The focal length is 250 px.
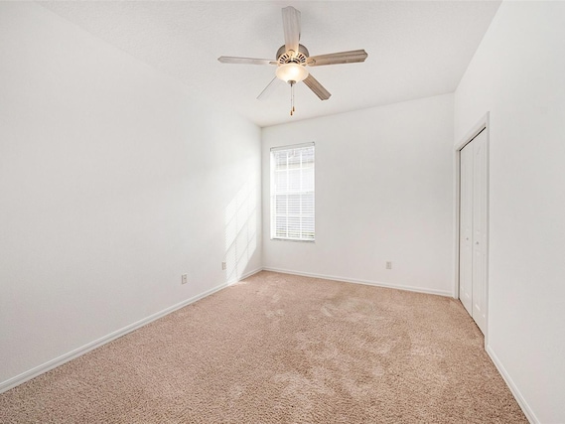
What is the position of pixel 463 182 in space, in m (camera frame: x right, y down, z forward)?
(2.23, -0.37, 3.04)

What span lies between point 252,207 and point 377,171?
2.18 meters

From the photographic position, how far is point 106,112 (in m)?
2.32

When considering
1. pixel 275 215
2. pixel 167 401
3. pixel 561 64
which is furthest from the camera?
pixel 275 215

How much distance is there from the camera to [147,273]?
2705 mm

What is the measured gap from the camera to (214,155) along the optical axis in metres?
3.62

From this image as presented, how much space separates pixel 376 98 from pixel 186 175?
9.20ft

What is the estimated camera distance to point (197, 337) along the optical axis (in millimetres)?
2415

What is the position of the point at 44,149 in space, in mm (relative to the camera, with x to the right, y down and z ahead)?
(-1815, -478, 1925)

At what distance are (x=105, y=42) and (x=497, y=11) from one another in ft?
10.8

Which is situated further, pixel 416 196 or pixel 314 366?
pixel 416 196

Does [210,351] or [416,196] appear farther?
[416,196]

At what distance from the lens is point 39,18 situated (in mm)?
1893

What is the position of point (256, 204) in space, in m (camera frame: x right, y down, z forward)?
(-0.48, -0.15, 4.61)

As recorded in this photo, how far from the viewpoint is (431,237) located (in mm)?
3469

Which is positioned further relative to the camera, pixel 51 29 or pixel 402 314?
pixel 402 314

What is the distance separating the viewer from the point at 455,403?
1551 millimetres

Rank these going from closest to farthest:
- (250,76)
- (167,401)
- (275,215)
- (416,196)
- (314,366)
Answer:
(167,401) → (314,366) → (250,76) → (416,196) → (275,215)

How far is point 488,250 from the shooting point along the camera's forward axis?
82.0 inches

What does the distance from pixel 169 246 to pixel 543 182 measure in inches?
127

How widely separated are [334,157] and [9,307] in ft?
12.9

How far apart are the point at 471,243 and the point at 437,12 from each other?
224 centimetres

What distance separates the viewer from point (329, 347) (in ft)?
7.28
